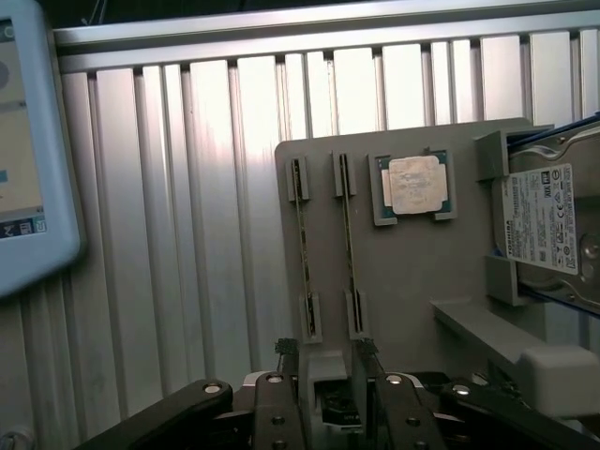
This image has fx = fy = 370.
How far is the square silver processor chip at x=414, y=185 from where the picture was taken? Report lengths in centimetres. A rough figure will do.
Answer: 28
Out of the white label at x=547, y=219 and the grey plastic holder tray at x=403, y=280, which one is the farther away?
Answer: grey plastic holder tray
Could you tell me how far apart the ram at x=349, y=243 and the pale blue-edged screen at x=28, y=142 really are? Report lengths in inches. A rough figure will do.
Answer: 10
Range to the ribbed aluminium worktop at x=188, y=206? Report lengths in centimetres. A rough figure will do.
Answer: 31
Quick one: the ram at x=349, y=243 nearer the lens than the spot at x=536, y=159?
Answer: Nope.
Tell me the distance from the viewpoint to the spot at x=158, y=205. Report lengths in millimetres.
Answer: 310
